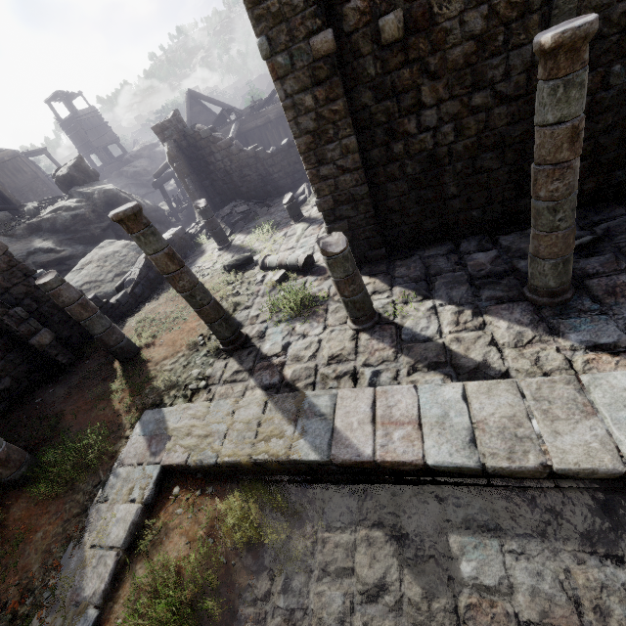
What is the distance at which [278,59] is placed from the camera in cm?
598

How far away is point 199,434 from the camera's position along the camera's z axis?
588cm

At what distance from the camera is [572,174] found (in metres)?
4.26

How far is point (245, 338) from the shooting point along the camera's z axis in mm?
8125

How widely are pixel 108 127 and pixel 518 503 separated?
52917mm

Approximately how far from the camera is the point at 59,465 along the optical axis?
21.2ft

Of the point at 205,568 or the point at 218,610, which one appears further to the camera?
the point at 205,568

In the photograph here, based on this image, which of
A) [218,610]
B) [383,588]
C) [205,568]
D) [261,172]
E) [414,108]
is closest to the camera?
[383,588]

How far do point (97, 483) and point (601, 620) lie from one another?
25.2 ft

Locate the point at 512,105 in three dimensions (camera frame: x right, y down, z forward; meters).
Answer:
(3.97, -4.15, 6.25)

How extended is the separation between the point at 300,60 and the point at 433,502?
7.79 m

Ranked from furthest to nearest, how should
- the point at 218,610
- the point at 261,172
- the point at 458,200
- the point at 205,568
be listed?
1. the point at 261,172
2. the point at 458,200
3. the point at 205,568
4. the point at 218,610

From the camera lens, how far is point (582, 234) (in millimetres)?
6641

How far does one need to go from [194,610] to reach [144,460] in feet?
8.71

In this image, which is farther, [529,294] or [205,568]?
[529,294]

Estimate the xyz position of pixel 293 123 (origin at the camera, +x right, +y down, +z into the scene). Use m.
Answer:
(-0.41, -4.06, 6.72)

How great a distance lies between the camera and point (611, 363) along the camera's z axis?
14.6ft

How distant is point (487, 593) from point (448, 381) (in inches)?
103

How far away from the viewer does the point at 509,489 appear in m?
4.04

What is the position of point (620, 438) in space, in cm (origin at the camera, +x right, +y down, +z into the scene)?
(346, 141, 352)

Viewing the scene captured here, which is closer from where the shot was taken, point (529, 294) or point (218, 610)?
point (218, 610)

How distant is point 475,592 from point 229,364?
6030 mm

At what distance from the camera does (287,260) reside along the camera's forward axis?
10016 millimetres
